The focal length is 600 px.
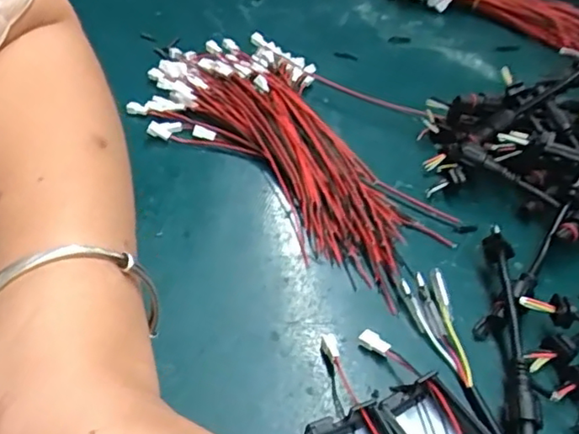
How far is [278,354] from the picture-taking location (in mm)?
255

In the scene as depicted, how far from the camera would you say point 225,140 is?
35.0 cm

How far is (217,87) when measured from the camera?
37.0 centimetres

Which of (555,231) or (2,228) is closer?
(2,228)

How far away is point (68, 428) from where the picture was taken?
14.0 cm

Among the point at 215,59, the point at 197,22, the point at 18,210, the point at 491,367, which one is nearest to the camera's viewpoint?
the point at 18,210

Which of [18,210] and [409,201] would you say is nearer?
[18,210]

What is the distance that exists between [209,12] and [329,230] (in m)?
0.244

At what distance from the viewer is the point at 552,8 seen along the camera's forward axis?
0.451 m

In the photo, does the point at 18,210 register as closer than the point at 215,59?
Yes

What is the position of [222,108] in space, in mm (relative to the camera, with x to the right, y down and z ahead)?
(-41, -66, 360)

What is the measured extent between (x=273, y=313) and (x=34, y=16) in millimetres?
172

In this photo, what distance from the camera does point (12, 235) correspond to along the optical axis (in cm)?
20.8

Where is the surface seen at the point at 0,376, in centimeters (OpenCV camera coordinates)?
(-7.8, 4.3, 15.6)

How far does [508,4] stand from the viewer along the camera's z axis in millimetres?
463

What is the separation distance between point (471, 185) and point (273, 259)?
11.6 centimetres

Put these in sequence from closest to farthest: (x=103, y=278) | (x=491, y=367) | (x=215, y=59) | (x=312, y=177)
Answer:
1. (x=103, y=278)
2. (x=491, y=367)
3. (x=312, y=177)
4. (x=215, y=59)

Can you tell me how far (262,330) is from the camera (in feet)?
0.859

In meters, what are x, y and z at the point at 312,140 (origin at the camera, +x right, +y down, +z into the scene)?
(0.013, -0.044, 0.342)

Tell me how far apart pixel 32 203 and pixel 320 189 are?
15.2 centimetres

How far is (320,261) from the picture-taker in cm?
29.2

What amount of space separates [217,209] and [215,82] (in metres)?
0.101

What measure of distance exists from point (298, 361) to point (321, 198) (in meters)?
0.093
